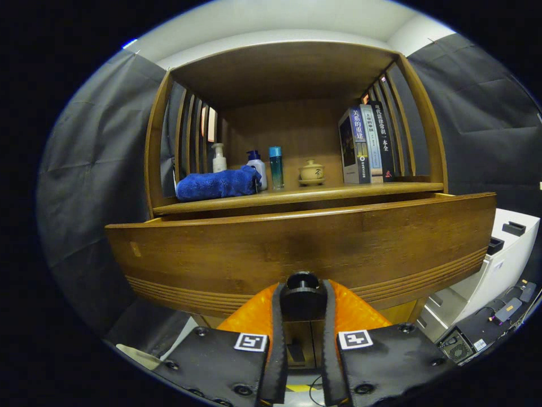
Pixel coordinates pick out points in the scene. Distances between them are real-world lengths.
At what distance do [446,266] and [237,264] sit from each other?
0.749ft

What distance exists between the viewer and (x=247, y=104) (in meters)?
0.596

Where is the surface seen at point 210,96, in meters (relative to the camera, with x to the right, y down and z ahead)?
(-0.217, -0.400, 0.488)

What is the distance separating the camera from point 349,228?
137 millimetres

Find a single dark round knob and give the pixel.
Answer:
[303,289]

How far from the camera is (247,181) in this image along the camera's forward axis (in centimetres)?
35.9

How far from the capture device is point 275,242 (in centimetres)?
14.7

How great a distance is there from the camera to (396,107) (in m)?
0.314

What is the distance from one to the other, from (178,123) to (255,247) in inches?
16.41

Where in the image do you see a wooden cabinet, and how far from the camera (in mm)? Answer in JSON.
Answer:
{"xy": [155, 142], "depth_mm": 302}

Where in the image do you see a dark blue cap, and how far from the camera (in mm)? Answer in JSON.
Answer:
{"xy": [253, 155], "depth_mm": 553}

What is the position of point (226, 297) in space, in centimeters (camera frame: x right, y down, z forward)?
(-4.9, 10.6, 16.2)

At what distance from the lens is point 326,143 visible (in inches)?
22.97

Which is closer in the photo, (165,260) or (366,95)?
(165,260)

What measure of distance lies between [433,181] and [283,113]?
540 mm

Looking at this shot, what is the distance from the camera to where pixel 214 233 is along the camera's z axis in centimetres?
15.4

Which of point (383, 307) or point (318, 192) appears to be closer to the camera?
point (383, 307)

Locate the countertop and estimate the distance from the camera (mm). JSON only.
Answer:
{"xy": [299, 196], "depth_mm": 264}

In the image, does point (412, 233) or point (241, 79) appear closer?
point (412, 233)

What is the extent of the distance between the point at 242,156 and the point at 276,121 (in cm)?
18.7

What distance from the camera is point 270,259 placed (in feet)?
0.491
